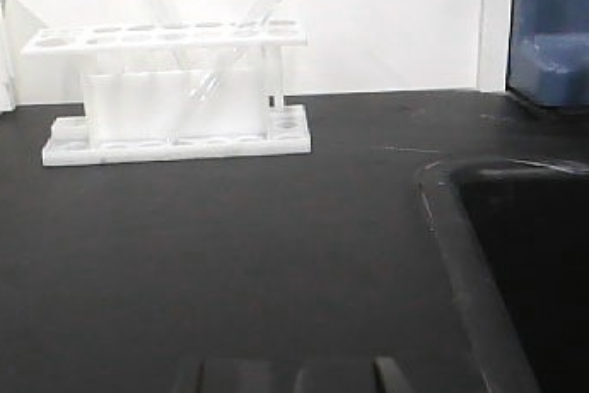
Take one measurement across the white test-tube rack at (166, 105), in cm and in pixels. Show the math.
Actual span ≈ 10.7 cm
Edges: (164, 27), (169, 160)
Apparent span = √((169 - 164)² + (160 - 27)²) = 133 px
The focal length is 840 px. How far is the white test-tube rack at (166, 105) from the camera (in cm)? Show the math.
Distance from the camera = focal length · actual span / apparent span = 840 · 10.7 / 133 = 67.6 cm
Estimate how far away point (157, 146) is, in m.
0.69
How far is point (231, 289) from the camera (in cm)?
49.8
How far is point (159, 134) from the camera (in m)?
0.71
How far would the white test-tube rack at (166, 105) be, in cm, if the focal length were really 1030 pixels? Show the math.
Distance from the camera = focal length · actual span / apparent span = 1030 · 10.7 / 133 = 82.9 cm
